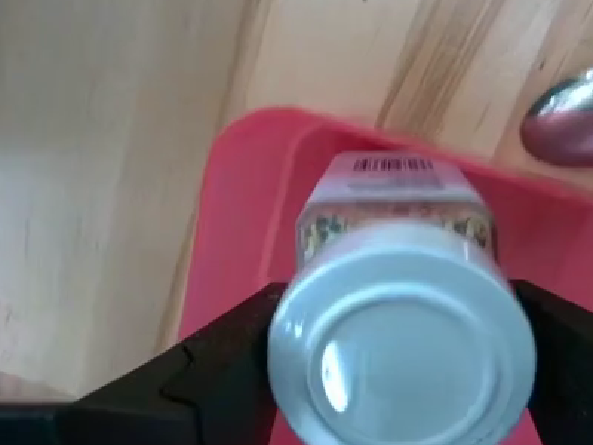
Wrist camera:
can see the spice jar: Yep.
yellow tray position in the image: Not in frame.
